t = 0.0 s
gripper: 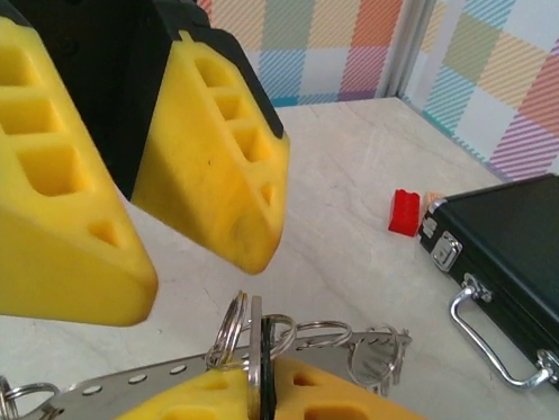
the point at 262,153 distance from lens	119 millimeters
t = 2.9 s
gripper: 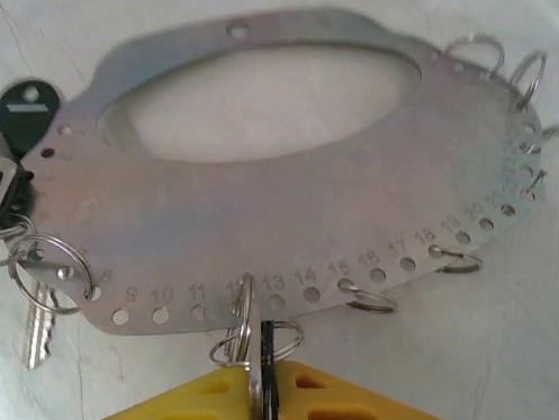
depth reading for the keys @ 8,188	116 millimeters
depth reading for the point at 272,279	133 millimeters
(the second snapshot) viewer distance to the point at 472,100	164 millimeters
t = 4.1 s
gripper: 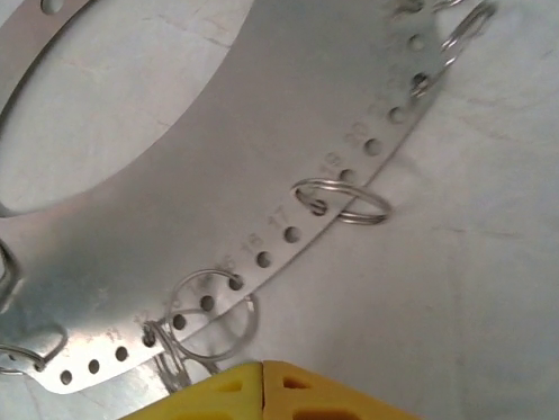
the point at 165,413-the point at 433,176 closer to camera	The point at 165,413
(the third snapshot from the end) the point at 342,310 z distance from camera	441 millimeters
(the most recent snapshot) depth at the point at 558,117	103 millimeters
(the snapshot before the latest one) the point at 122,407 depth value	129 millimeters
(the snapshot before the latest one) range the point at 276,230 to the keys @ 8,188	77 millimeters
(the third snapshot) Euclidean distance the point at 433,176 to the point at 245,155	48 millimeters
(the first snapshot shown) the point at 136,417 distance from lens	67 millimeters
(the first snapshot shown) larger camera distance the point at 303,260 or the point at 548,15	The point at 548,15
